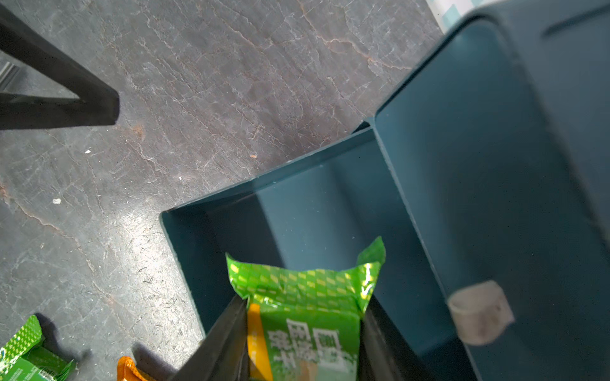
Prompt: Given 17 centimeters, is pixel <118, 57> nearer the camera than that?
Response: nope

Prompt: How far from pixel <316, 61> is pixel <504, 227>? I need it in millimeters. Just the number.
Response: 285

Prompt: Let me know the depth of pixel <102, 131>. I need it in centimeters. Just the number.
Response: 25.4

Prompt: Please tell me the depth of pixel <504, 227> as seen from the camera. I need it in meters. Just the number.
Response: 0.076

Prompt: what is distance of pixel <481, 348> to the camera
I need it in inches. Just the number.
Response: 4.4

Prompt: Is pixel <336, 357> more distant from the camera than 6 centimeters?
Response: yep

